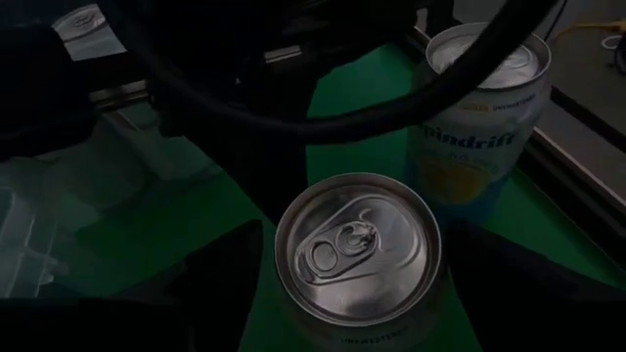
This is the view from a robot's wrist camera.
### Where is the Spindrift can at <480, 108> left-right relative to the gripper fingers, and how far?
Right by 63 millimetres

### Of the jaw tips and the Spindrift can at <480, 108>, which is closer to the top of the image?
The Spindrift can at <480, 108>

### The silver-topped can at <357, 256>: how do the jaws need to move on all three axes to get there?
Right by 3 millimetres, then down by 5 millimetres, then back by 7 millimetres

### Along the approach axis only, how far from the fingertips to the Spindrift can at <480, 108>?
48 millimetres

